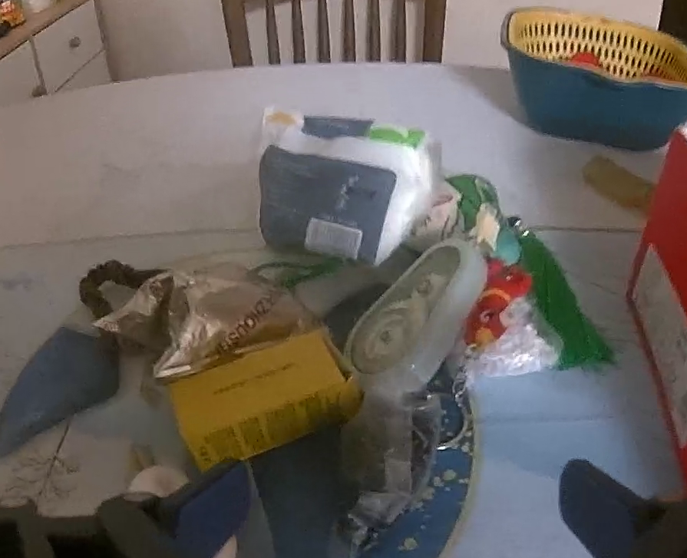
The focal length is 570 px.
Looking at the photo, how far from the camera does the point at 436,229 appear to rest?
0.985 feet

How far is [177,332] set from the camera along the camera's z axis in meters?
0.240

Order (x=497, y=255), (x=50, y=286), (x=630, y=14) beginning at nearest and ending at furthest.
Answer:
(x=497, y=255)
(x=50, y=286)
(x=630, y=14)

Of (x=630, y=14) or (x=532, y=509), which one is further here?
(x=630, y=14)

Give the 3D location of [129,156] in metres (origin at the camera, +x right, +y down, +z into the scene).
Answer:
(-0.187, -0.108, 0.467)

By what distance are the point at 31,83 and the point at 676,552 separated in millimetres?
1149

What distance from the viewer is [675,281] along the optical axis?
0.234 meters

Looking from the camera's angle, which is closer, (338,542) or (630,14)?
(338,542)

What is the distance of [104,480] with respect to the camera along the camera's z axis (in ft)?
0.772

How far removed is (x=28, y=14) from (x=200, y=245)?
1.017 metres

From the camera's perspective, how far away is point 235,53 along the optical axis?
1125mm

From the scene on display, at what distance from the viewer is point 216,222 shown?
14.91 inches

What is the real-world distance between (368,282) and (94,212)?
0.227 metres

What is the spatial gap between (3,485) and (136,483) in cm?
9.2

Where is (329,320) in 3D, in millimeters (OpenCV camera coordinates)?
(-7, 22, 301)

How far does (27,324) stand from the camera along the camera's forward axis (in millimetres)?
319

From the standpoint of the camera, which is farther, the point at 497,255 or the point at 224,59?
the point at 224,59

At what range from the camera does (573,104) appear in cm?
39.8

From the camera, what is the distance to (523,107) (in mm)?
444

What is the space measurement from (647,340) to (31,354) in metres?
0.342

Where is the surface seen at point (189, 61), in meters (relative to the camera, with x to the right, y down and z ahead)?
(-0.368, -0.516, 1.254)

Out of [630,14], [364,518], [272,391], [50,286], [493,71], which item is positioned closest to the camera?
[364,518]

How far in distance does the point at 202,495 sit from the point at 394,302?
0.175 metres
